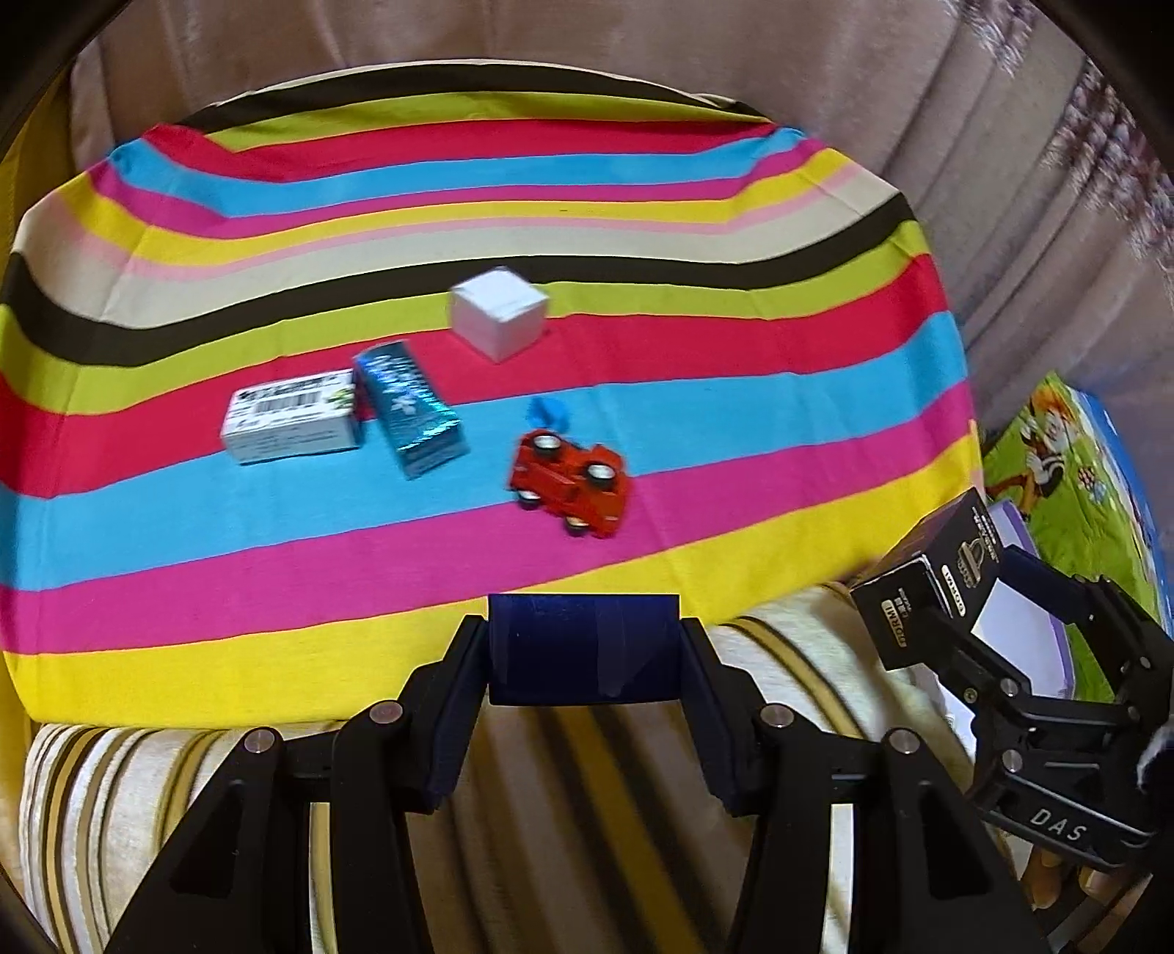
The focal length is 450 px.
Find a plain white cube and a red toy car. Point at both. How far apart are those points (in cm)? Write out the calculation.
Plain white cube: at (498, 310), depth ~ 22.9 cm
Red toy car: at (571, 481), depth ~ 19.1 cm
Difference across the image ~ 10.5 cm
Depth difference = 22.9 - 19.1 = 3.8 cm
Total distance = sqrt(difference across the image**2 + depth difference**2) = sqrt(10.5**2 + 3.8**2) = 11.2 cm
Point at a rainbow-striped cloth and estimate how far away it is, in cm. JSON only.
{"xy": [660, 221], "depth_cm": 40.3}
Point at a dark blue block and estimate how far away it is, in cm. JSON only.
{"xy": [583, 646], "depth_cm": 10.2}
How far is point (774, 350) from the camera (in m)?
0.320
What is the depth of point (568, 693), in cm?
9.9
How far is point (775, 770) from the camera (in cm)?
6.2
